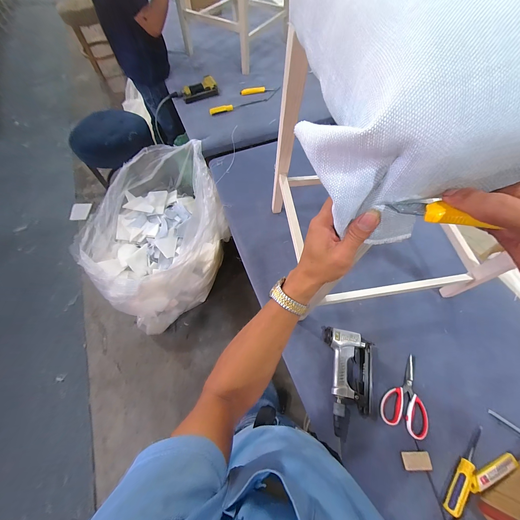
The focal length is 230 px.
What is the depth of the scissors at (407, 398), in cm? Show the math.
Edge pixels: (408, 357), (426, 436)
Physical size across the line of sight ≈ 21.6 cm
Size in pixels = sqrt((426 - 408)^2 + (436 - 357)^2) = 81 px
Depth = focal length * physical size / size in pixels = 230 * 21.6 / 81 = 61.3 cm
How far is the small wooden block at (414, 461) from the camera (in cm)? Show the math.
Edge pixels: (402, 461), (431, 461)
Physical size across the line of sight ≈ 6.9 cm
Size in pixels = 431 - 402 = 29 px
Depth = focal length * physical size / size in pixels = 230 * 6.9 / 29 = 54.7 cm
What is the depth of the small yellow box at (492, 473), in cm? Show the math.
Edge pixels: (471, 490), (517, 461)
Physical size across the line of sight ≈ 12.7 cm
Size in pixels = sqrt((517 - 471)^2 + (490 - 461)^2) = 54 px
Depth = focal length * physical size / size in pixels = 230 * 12.7 / 54 = 54.1 cm
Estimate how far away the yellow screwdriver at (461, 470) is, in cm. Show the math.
Edge pixels: (481, 428), (449, 515)
Physical size across the line of sight ≈ 21.5 cm
Size in pixels = sqrt((481 - 449)^2 + (515 - 428)^2) = 93 px
Depth = focal length * physical size / size in pixels = 230 * 21.5 / 93 = 53.2 cm
